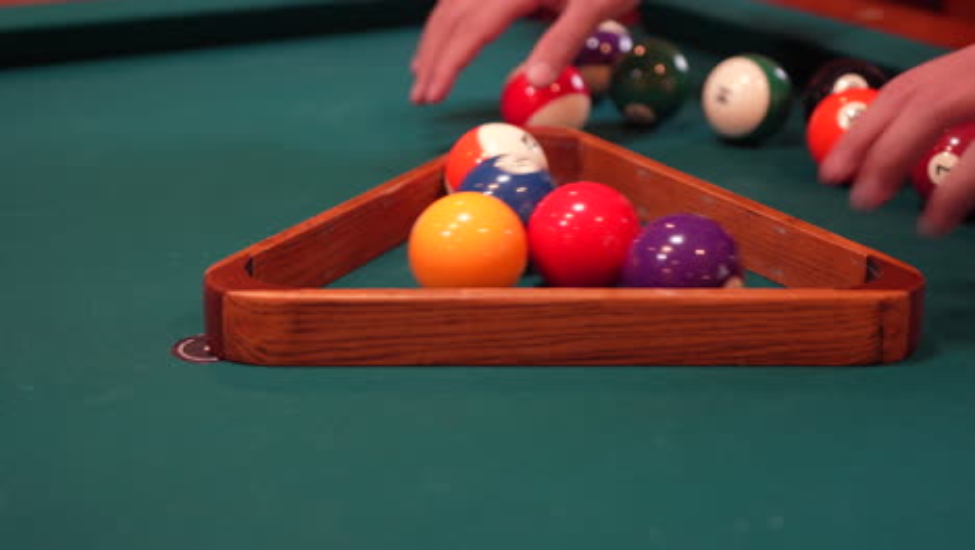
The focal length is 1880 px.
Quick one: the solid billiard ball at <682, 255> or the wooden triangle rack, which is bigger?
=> the wooden triangle rack
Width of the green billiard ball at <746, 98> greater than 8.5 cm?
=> no
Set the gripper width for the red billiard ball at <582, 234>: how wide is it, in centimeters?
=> 5.8 cm
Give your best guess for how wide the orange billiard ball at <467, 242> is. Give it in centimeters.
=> 5.8 cm
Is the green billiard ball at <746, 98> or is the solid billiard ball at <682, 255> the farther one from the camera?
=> the green billiard ball
